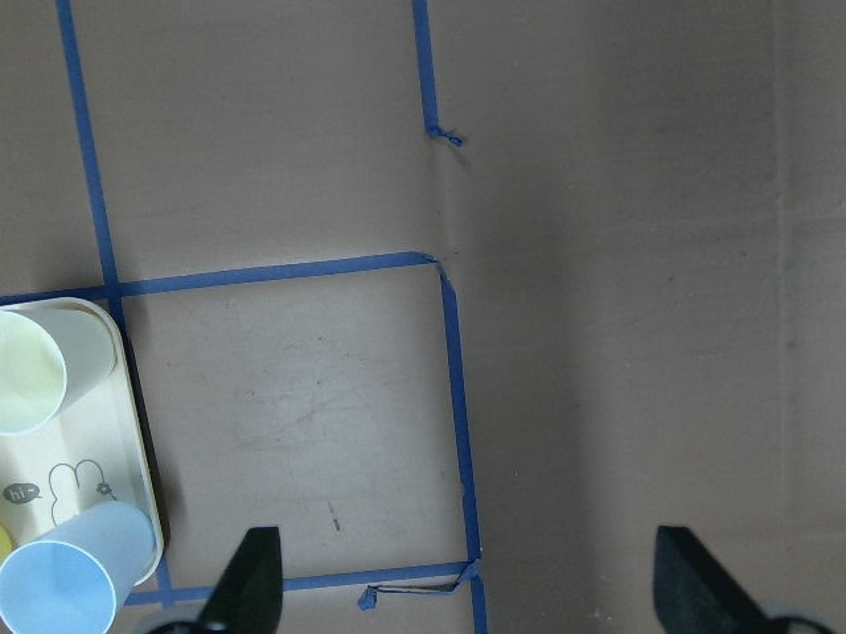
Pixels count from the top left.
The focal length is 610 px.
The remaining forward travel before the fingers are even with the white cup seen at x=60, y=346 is 0.21 meters.
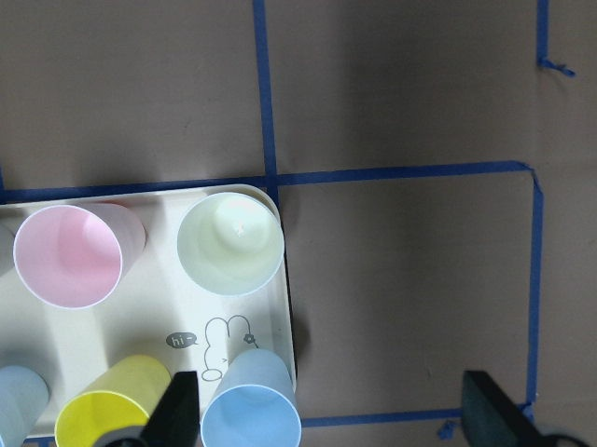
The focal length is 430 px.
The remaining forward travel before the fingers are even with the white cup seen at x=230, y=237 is 0.20 meters.
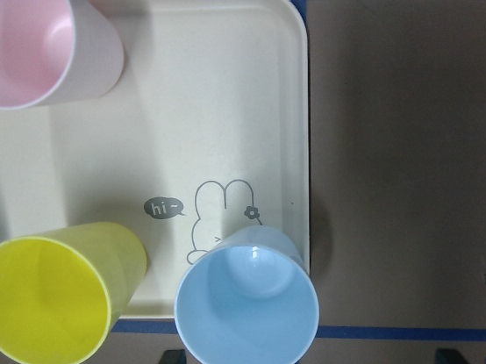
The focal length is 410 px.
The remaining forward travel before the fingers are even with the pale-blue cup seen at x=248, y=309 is 0.12 meters.
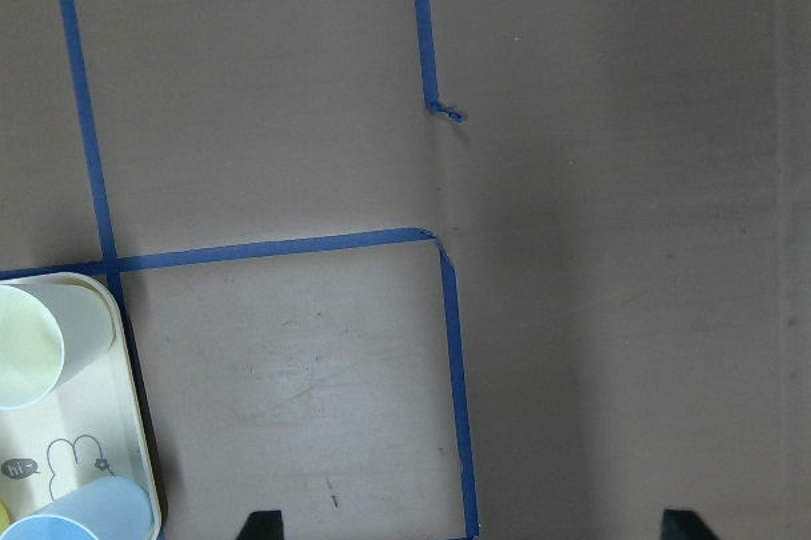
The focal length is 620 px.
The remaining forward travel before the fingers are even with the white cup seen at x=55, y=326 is 0.21 meters.
